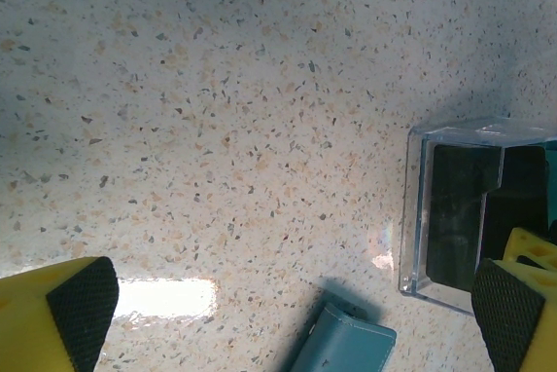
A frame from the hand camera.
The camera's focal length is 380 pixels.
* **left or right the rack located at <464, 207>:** right
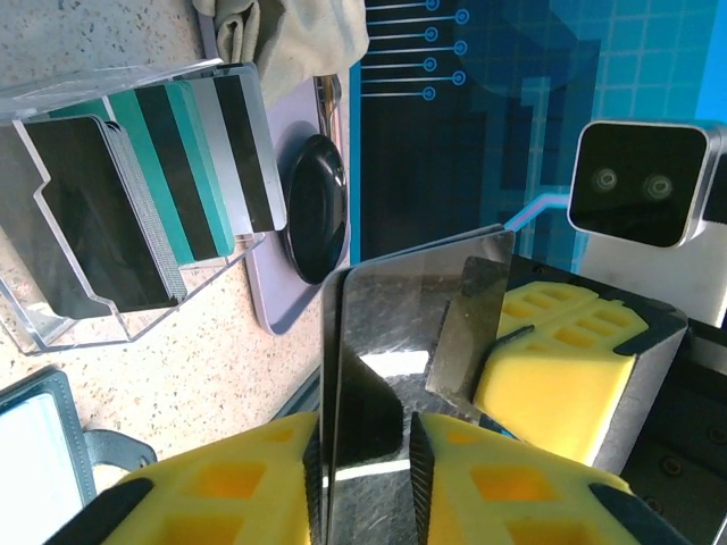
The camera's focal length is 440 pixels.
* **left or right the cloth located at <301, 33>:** left
